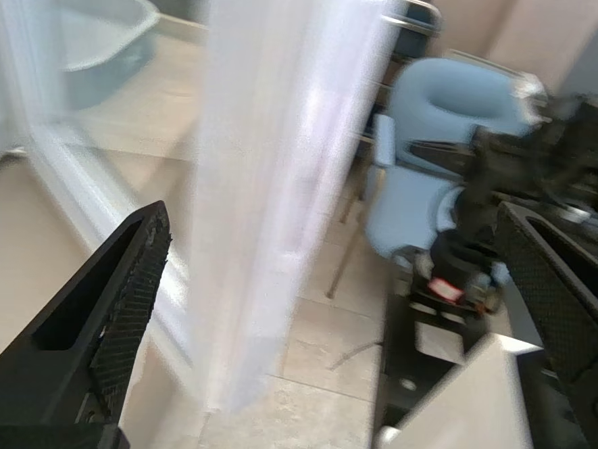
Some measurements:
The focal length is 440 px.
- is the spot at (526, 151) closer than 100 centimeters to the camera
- Yes.
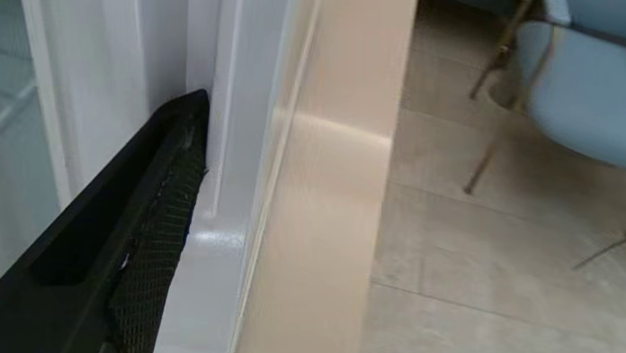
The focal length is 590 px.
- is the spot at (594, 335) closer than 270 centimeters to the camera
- Yes.
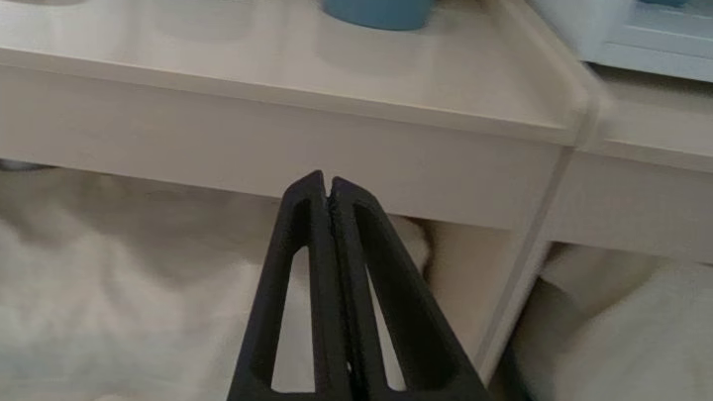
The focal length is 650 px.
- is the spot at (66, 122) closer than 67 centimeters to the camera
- Yes.
